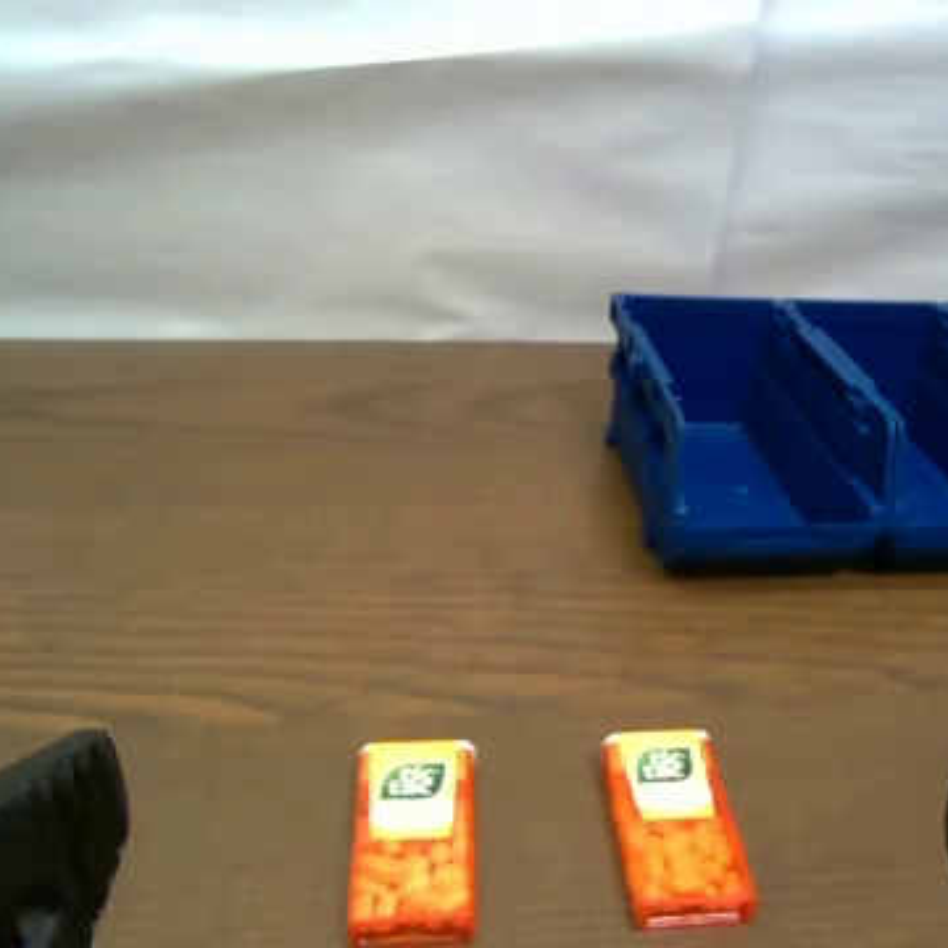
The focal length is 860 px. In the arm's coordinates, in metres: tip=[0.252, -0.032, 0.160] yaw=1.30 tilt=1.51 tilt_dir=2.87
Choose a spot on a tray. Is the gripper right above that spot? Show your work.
Tray: at (751, 538)
Going straight down, the gripper lands: below the picture
Error right in the picture ≈ 0.095 m
Error up in the picture ≈ 0.252 m
Picture right, in the arm's axes = (cos(yaw), sin(yaw)) = (cos(1.30), sin(1.30)) = (0.267, 0.964)
Picture up, in the arm's axes = (-sin(yaw), cos(yaw)) = (-0.964, 0.267)
Move = error right · picture right + error up · picture up = 0.095 · (0.267, 0.964) + 0.252 · (-0.964, 0.267) = (-0.218, 0.159) m
Target = tip + move = (0.252, -0.032) + (-0.218, 0.159) = (0.034, 0.127) m
Length of the move = √((-0.218)² + 0.159²) = 0.270 m
Lined up (within 0.02 m)? 0.270 ≥ 0.02, so no
